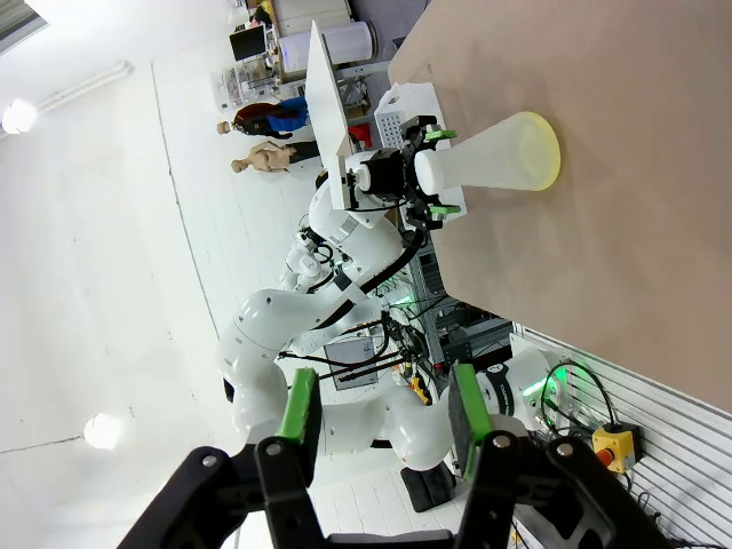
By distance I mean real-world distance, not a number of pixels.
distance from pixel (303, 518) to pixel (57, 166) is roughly 4.91 metres
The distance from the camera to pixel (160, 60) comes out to 3.70 metres.
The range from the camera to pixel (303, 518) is 0.08 metres.
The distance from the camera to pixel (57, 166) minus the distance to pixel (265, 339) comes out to 2.79 metres.
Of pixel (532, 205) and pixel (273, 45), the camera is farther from pixel (273, 45).
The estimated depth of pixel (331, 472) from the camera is 3.12 metres.
